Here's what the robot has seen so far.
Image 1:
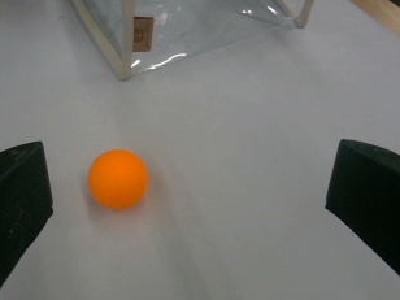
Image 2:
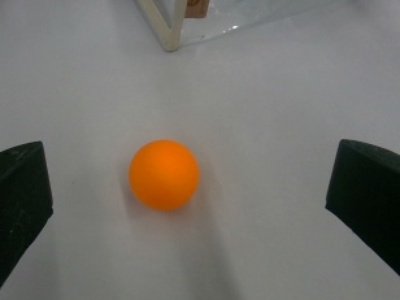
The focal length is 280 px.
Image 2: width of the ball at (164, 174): 3.9 cm
